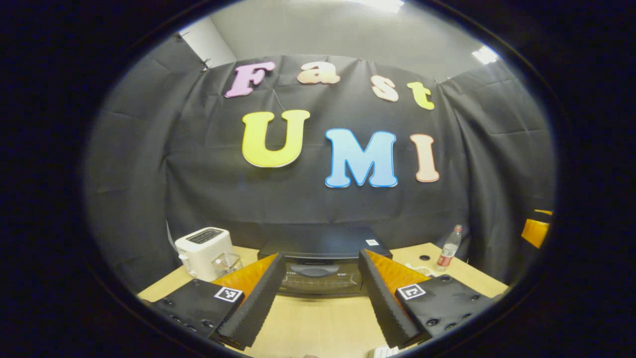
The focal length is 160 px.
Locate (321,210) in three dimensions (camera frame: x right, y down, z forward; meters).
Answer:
(0.013, 0.153, 0.737)

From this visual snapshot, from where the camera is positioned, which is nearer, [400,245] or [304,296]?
[304,296]

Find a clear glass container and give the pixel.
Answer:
(226,261)

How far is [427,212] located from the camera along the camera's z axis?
733mm

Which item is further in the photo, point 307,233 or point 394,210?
point 394,210

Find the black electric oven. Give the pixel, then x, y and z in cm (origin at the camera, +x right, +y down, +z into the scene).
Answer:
(323, 248), at (1.3, 20.8, 39.8)

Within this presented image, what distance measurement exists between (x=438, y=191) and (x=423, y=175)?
163 millimetres

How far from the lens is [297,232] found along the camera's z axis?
1.750ft

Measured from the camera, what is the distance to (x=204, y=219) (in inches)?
26.77

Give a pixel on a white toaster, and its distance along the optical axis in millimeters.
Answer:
(203, 248), 367 millimeters

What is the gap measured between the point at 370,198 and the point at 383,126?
0.457 m

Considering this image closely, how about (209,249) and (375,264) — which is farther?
(209,249)

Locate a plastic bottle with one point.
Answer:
[449,248]

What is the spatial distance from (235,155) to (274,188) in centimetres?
27.8

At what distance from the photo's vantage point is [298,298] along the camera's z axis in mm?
368

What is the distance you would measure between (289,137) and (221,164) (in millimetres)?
383

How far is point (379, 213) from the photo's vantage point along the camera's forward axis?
0.740m

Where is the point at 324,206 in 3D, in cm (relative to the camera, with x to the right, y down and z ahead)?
(2.9, 13.4, 73.8)

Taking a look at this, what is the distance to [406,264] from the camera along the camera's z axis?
523 millimetres

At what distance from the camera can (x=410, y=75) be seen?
833 mm

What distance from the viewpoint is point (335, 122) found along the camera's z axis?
0.769m
